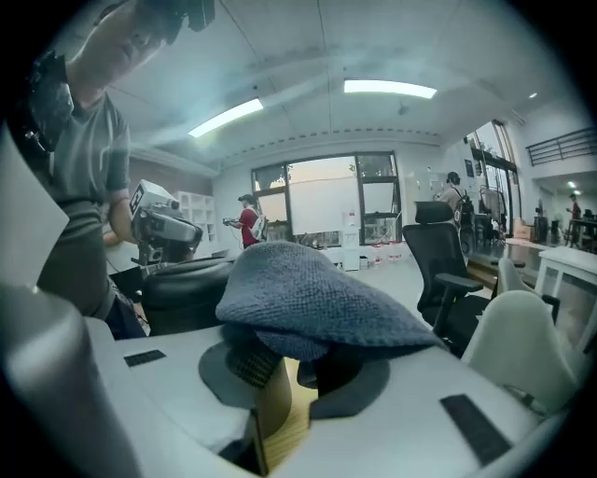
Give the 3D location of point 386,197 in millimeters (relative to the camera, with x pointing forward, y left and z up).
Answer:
(2933, -2075, 1053)

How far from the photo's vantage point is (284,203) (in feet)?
11.163

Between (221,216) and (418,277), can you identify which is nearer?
(418,277)

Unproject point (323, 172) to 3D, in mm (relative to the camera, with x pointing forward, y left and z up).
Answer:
(3105, -582, 1649)

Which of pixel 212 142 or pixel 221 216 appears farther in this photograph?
pixel 221 216

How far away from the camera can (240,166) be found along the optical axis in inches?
131.17

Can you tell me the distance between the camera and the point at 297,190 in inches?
129.58

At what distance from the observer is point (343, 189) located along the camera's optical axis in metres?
3.097

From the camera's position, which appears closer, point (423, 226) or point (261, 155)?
point (423, 226)

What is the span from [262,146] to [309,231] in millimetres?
2358

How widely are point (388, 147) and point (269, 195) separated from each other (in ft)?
10.155

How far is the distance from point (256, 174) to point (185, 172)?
1813 millimetres

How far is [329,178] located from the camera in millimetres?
3108

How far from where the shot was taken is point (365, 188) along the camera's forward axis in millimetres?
2995

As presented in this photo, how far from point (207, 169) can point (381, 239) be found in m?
4.645

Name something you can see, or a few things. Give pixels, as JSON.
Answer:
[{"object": "trash bin", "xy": [187, 288]}, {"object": "cloth", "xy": [312, 298]}]

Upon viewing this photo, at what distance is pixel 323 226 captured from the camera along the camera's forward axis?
10.898 feet

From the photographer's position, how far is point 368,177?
2.920 meters
